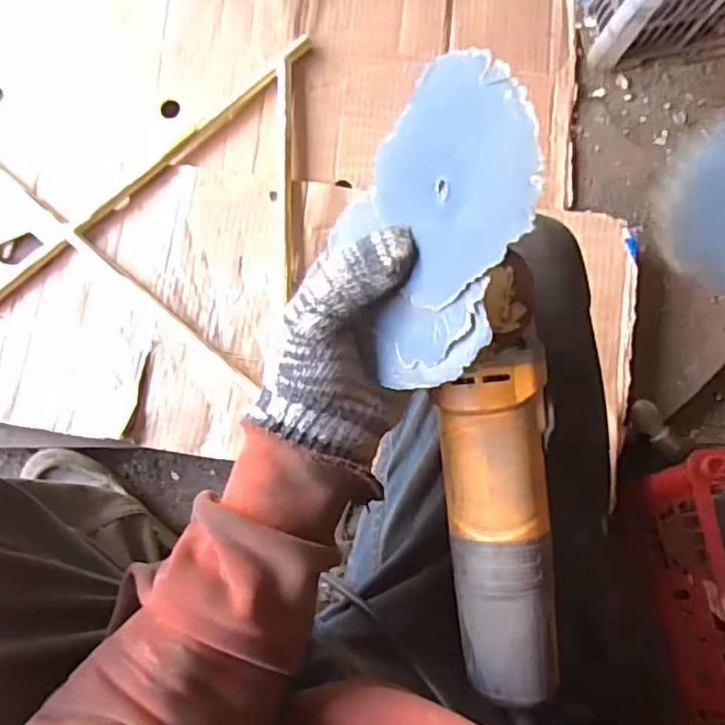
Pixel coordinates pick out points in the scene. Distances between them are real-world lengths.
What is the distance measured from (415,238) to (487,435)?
0.426ft

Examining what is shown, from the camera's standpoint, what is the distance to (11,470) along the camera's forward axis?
24.86 inches

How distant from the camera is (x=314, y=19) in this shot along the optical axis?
726 millimetres

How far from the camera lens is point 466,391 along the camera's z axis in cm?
35.6

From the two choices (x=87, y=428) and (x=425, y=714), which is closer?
(x=425, y=714)

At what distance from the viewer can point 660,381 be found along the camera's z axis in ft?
2.339

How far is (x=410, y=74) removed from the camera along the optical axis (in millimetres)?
743

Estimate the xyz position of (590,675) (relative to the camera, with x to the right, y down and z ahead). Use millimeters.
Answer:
(148, 208, 410)

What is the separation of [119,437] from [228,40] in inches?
19.15

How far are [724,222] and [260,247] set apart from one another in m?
0.463

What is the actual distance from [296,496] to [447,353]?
109mm

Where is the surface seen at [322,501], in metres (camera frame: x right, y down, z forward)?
(-0.023, 0.075, 0.317)

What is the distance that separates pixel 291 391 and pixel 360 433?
47mm

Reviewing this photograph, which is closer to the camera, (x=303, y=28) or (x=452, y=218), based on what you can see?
(x=452, y=218)

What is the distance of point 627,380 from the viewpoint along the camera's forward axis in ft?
2.165

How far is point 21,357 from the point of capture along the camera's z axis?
626 mm

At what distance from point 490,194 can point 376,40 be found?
1.929 feet

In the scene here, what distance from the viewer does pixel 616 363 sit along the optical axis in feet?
2.184

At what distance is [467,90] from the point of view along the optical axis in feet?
0.822

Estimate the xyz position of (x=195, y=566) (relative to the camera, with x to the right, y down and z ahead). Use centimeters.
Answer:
(-8.9, 10.8, 30.1)

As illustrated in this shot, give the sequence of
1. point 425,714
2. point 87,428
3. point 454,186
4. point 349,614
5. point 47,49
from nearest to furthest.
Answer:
point 454,186
point 425,714
point 349,614
point 87,428
point 47,49

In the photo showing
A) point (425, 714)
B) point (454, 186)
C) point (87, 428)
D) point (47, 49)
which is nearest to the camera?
point (454, 186)

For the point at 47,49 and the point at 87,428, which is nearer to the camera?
the point at 87,428
